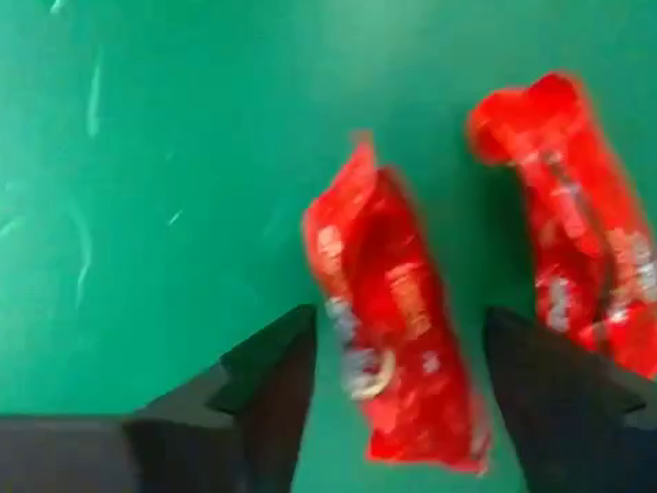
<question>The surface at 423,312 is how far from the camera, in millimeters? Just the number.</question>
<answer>93</answer>
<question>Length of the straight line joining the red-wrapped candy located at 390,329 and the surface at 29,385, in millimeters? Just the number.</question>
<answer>109</answer>
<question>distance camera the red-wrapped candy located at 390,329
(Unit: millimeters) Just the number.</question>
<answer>93</answer>
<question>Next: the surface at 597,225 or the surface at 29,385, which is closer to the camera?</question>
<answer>surface at 597,225</answer>
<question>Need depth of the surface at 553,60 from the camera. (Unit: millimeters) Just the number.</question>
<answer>105</answer>
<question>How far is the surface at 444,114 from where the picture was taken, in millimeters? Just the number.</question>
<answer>109</answer>
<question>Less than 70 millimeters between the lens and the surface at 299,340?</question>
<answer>No.</answer>
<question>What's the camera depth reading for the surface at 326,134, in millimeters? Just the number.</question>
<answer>112</answer>
